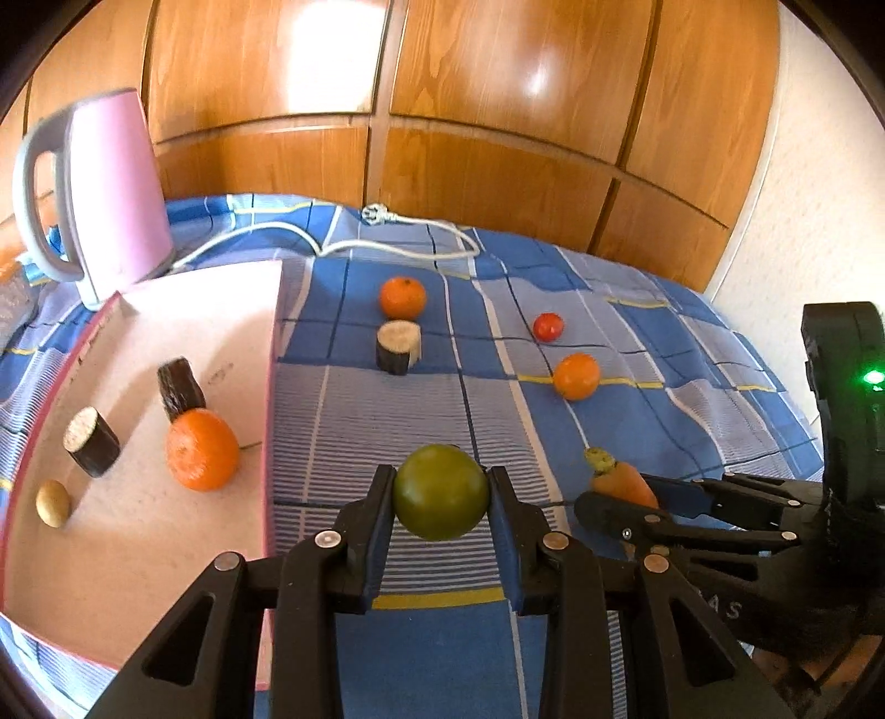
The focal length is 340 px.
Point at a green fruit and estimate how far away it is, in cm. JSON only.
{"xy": [440, 493], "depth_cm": 10.1}
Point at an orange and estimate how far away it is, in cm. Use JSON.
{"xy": [202, 448], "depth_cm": 12.5}
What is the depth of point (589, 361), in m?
0.237
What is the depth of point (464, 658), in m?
0.110
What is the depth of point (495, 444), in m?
0.201
